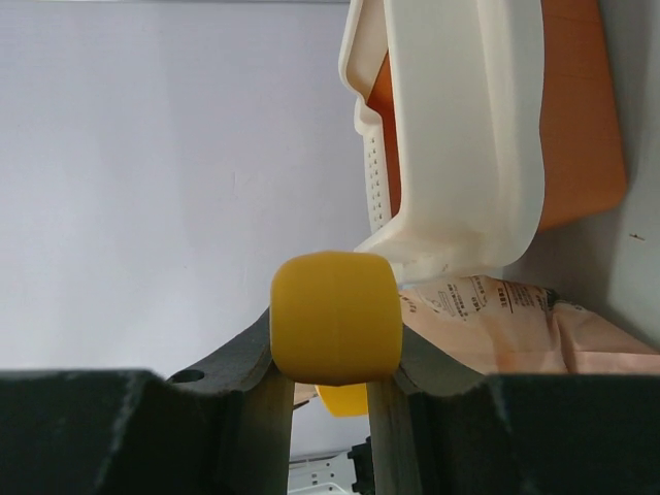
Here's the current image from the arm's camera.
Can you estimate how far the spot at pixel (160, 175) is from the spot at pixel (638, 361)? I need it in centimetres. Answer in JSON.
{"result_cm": 76.4}
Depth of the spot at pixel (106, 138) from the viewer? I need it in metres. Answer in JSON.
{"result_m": 0.734}
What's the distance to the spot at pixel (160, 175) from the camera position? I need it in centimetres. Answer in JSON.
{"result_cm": 76.7}
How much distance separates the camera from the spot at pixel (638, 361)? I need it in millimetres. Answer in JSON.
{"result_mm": 265}
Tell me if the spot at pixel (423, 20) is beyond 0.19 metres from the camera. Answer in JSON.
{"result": true}
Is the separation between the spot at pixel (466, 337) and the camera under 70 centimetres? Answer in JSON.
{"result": true}
